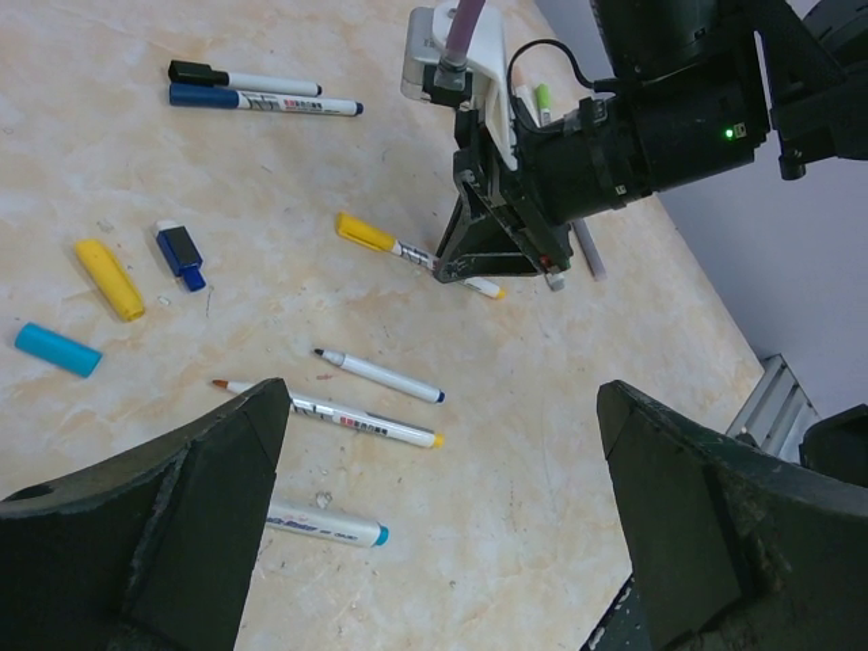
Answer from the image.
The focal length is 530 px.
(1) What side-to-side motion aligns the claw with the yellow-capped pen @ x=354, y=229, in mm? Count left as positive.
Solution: 60
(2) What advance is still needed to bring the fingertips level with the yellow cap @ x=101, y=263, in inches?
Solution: 3.9
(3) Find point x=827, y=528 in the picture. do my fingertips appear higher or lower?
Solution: Higher
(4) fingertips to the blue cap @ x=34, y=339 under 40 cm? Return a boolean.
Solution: True
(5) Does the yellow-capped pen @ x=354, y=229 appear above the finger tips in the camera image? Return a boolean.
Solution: True
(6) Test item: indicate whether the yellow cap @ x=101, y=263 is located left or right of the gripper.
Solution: left
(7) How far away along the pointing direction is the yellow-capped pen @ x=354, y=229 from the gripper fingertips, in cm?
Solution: 19.1
